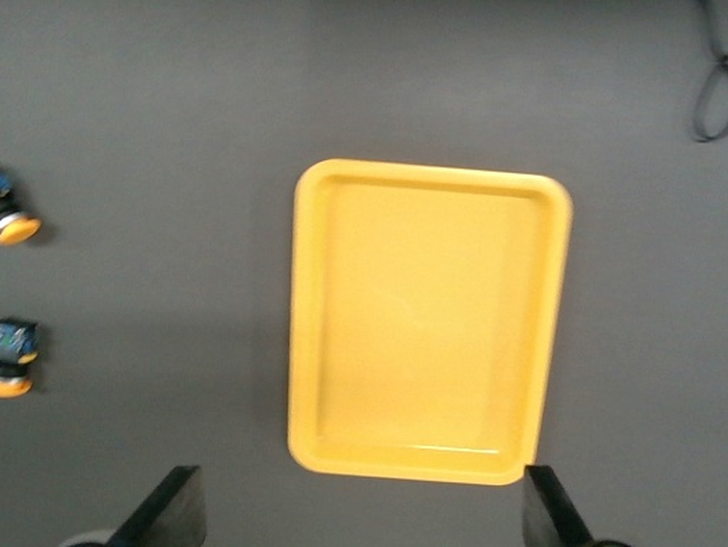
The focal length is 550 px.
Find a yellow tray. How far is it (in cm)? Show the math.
Location: (427, 269)
Edge pixels: (410, 478), (436, 168)
Size in pixels = √((436 - 410)² + (478 - 168)²) = 311 px
Real size ≈ 33.6 cm
Depth = focal length · real size / size in pixels = 550 · 33.6 / 311 = 59.4 cm
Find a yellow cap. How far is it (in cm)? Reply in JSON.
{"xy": [21, 228], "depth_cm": 54.6}
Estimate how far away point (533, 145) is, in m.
0.541
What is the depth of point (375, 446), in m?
0.619
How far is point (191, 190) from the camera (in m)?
0.559
